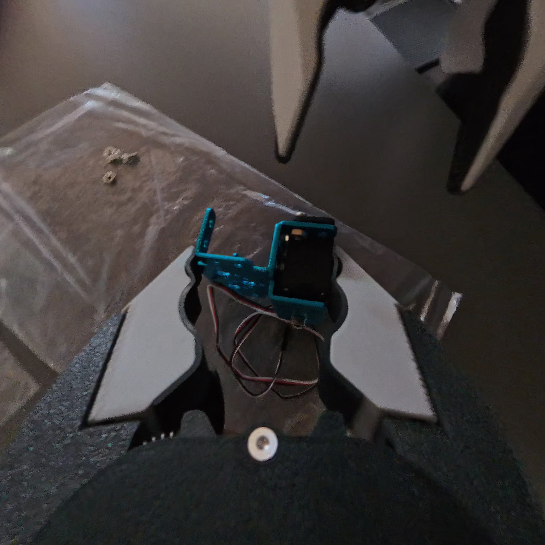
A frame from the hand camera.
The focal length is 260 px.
Question: Compare the depth of pixel (385, 450) and the blue servo bracket @ (241, 278). Which is farther? Answer in a sentence.
Answer: Out of pixel (385, 450) and the blue servo bracket @ (241, 278), the one further from the camera is the blue servo bracket @ (241, 278).

Question: Compare the depth of pixel (430, 188) and pixel (429, 66). Which is farther? Answer in a sentence.
Answer: Out of pixel (430, 188) and pixel (429, 66), the one further from the camera is pixel (429, 66).

Question: Compare the depth of pixel (242, 62) and pixel (64, 538). Which is farther? Answer in a sentence.
Answer: Out of pixel (242, 62) and pixel (64, 538), the one further from the camera is pixel (242, 62).

